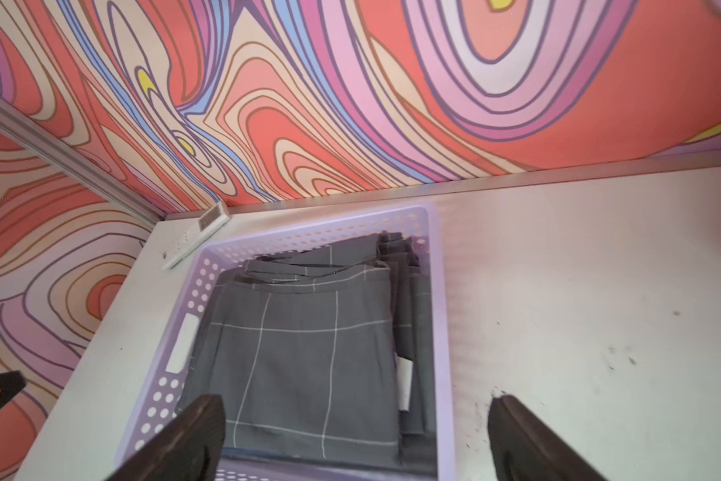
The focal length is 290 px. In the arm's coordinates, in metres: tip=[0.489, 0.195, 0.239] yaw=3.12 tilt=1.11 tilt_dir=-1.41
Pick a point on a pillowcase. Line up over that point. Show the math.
Pillowcase: at (301, 357)
Spot straight below the gripper: (439, 445)
Offset right in the image ≈ -0.140 m
Offset up in the image ≈ 0.077 m
Image right, in the arm's axes = (cos(yaw), sin(yaw)) = (cos(3.12), sin(3.12)) = (-1.000, 0.022)
Image up, in the arm's axes = (-sin(yaw), cos(yaw)) = (-0.022, -1.000)
Move = offset right × image right + offset up × image up = -0.140 × (-1.000, 0.022) + 0.077 × (-0.022, -1.000) = (0.138, -0.080) m
New position = tip + move = (0.489, 0.195) + (0.138, -0.080) = (0.627, 0.115) m
Length of the move = √(0.138² + (-0.080)²) = 0.160 m
Lined up already (within 0.02 m)? 0.160 ≥ 0.02, so no
